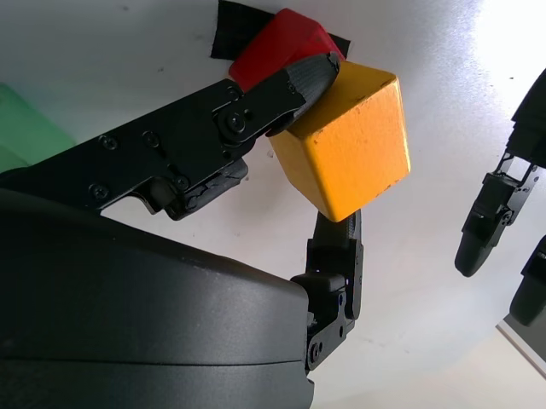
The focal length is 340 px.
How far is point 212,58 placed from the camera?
19.1 centimetres

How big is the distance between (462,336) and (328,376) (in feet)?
1.065

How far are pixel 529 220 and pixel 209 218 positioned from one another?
0.463 meters

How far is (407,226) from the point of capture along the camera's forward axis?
1.213 feet

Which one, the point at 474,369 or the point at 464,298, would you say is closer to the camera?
the point at 464,298

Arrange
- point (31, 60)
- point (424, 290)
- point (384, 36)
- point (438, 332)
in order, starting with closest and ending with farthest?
point (31, 60) → point (384, 36) → point (424, 290) → point (438, 332)

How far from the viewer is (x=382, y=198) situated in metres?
0.326

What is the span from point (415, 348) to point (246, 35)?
0.615m

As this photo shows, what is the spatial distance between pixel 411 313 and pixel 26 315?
1.788ft

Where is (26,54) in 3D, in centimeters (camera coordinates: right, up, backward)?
(-12.2, 7.3, -16.0)

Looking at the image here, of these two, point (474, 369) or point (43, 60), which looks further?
point (474, 369)

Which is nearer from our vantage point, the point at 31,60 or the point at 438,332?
the point at 31,60

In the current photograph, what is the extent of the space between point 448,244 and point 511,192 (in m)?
0.202

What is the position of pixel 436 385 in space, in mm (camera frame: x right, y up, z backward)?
(411, -474, -874)

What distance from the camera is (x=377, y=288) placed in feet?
1.394

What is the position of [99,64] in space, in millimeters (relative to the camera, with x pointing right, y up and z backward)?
(-94, 73, -173)

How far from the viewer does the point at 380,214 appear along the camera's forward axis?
0.338 m

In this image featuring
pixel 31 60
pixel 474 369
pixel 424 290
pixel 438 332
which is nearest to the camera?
pixel 31 60

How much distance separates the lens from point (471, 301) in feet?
1.891

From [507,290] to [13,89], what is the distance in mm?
741

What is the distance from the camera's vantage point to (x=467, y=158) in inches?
13.20

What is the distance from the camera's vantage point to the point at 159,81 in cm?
18.8

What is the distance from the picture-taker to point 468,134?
0.314 m
